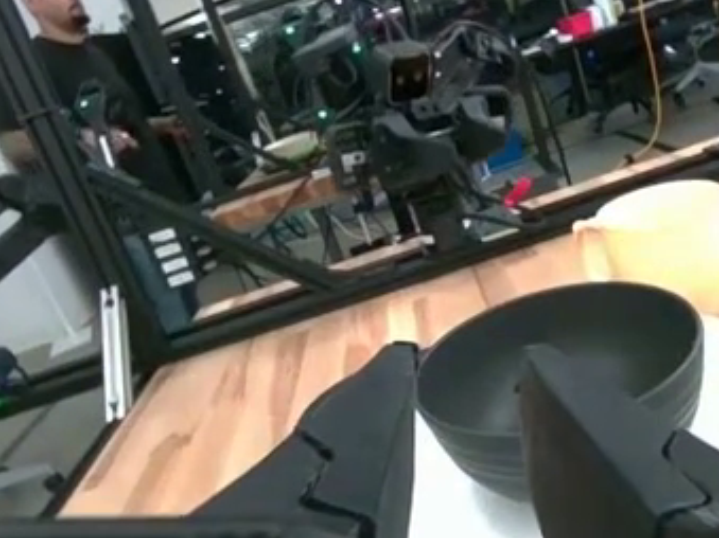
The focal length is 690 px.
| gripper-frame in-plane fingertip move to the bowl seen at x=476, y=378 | right by 2.4 centimetres, down by 15.0 centimetres |
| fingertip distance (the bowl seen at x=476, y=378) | 30.1 centimetres |
